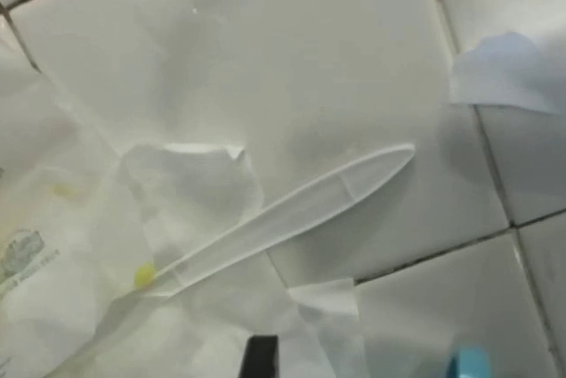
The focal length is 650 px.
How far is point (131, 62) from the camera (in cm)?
18.4
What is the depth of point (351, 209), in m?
0.194
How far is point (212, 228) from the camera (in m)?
0.200
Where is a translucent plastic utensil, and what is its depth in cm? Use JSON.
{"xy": [348, 184], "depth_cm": 19.1}
